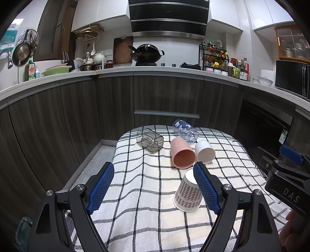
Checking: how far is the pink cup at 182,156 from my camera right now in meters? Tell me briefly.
0.377 m from the camera.
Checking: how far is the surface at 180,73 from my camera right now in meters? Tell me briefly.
0.851 m from the camera.
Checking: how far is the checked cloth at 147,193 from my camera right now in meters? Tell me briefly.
0.269 m from the camera.
